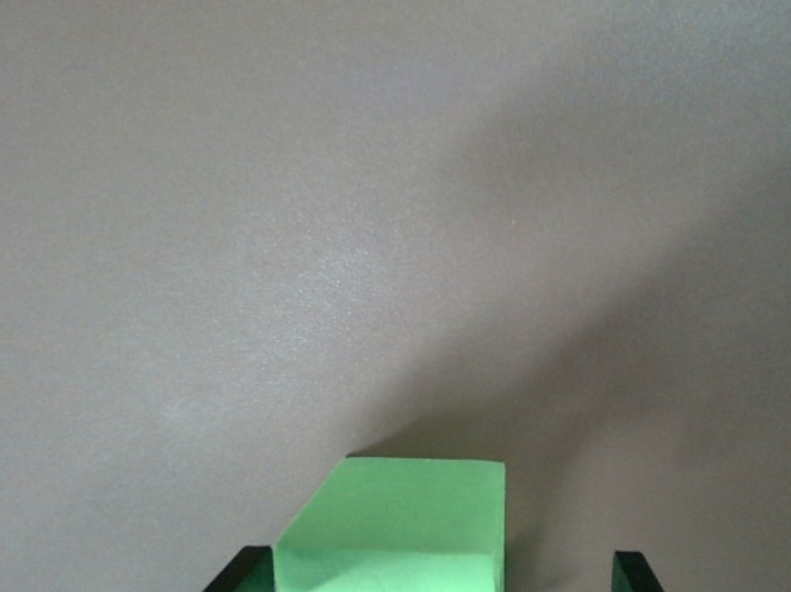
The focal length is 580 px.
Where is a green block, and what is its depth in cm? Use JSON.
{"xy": [391, 563], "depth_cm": 15.0}
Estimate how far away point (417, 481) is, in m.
0.189
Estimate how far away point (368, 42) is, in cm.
17.7
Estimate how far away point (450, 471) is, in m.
0.197
